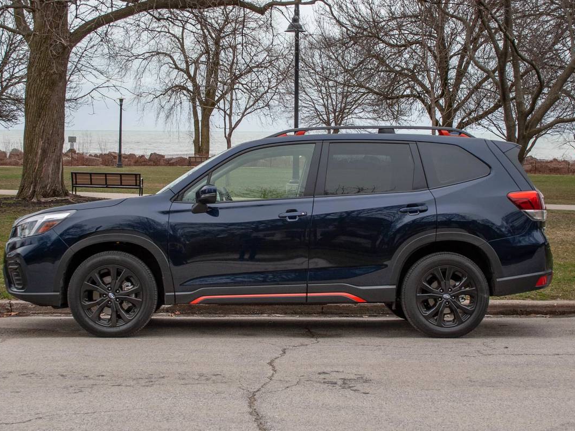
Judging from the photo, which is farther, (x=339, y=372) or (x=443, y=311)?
(x=443, y=311)

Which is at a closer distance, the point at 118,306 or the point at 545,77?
the point at 118,306

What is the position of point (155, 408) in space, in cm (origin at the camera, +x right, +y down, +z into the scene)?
(-82, 120, 442)

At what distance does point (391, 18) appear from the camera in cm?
2021

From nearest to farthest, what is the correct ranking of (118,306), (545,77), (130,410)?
(130,410) < (118,306) < (545,77)

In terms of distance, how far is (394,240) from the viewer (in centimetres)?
630

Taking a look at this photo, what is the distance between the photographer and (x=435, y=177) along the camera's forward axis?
6.51 metres

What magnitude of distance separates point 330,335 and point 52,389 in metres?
2.72

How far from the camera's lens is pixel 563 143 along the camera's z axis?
5201 cm

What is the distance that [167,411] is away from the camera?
14.3 feet

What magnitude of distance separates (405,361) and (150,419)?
2.24m

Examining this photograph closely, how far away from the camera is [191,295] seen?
20.7 feet

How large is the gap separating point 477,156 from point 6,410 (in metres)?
4.53

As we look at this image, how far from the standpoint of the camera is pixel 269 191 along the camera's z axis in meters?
6.44

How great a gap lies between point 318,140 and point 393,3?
14529 mm

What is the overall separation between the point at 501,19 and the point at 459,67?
6.40 m

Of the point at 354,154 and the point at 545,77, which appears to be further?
the point at 545,77

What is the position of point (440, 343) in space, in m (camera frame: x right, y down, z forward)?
(1.35, 1.14, 6.24)

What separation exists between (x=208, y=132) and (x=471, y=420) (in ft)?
159

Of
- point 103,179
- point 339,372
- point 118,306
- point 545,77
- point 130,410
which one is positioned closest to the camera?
point 130,410

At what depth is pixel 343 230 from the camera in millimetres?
6283

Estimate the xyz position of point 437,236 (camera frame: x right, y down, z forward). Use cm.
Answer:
(134, 19, 631)

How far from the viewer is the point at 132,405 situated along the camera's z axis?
4.47 meters
